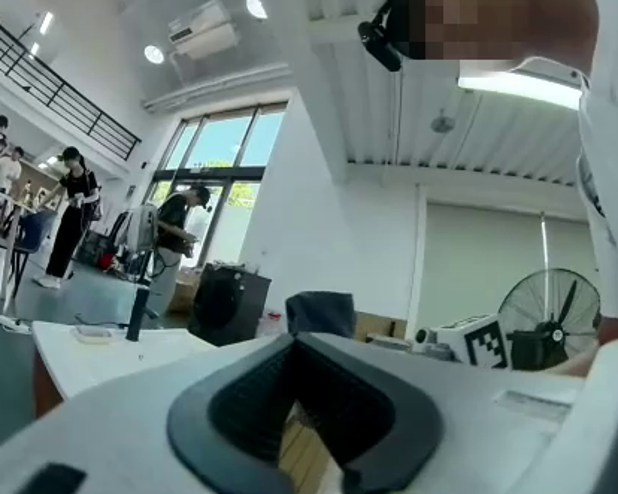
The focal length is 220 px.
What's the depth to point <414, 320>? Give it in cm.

235.6 cm

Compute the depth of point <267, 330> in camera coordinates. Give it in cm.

200.5 cm

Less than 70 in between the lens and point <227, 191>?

no

